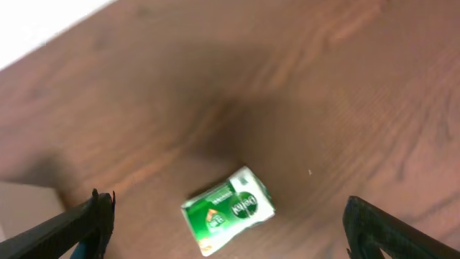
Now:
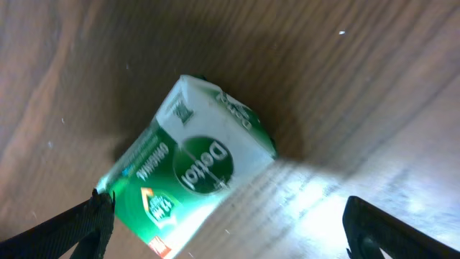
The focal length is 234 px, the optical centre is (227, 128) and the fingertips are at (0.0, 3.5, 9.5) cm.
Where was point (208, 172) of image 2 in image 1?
[245, 208]
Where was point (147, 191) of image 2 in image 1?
[213, 211]
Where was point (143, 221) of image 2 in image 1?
[203, 227]
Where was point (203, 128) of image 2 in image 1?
[249, 189]
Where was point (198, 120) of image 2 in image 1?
[248, 185]
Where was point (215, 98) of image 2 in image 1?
[256, 179]
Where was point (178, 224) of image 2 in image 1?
[222, 231]
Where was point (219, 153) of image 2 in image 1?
[252, 201]
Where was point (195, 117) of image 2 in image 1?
[248, 184]
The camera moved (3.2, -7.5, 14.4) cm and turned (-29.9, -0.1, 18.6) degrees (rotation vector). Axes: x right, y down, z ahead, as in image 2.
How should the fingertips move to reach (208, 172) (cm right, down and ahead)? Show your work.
Match in image 1: (245, 208)
Lens distortion: small
With the camera's turn undone = (245, 208) rotated by (29.9, 0.1, -18.6) degrees = (249, 75)
Shift in y = 75 - 172 = -97 px
Pixels from centre = 75 - 128 = -53 px
Depth = (focal length · move down - pixels from centre · move ahead) / shift = (234 · (-7.5) - (-53) · 14.4) / (-97) = (-1755 - (-763.2)) / (-97) = -991.8 / (-97) = 10.2 cm
Right of the camera = (x - centre x) · depth / focal length = (208 - 227) · 10.2 / 234 = -0.8 cm
Down from the camera = (y - centre y) · depth / focal length = (172 - 128) · 10.2 / 234 = 1.9 cm
Offset = (right, down, depth) - fingertips = (-0.8, 1.9, 10.2) - (0.0, 3.5, 9.5) = (-0.8, -1.6, 0.7) cm
Is that point where the fingertips would close? maybe
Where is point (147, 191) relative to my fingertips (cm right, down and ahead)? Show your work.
Match in image 1: (213, 211)
Lens distortion: small
With the camera's turn undone = (213, 211) rotated by (29.9, 0.1, -18.6) degrees = (221, 87)
Shift in y = 87 - 191 = -104 px
Pixels from centre = 87 - 128 = -41 px
Depth = (focal length · move down - pixels from centre · move ahead) / shift = (234 · (-7.5) - (-41) · 14.4) / (-104) = (-1755 - (-590.4)) / (-104) = -1164.6 / (-104) = 11.2 cm
Right of the camera = (x - centre x) · depth / focal length = (147 - 227) · 11.2 / 234 = -3.8 cm
Down from the camera = (y - centre y) · depth / focal length = (191 - 128) · 11.2 / 234 = 3.0 cm
Offset = (right, down, depth) - fingertips = (-3.8, 3.0, 11.2) - (0.0, 3.5, 9.5) = (-3.8, -0.5, 1.7) cm
Is that point where the fingertips would close? no
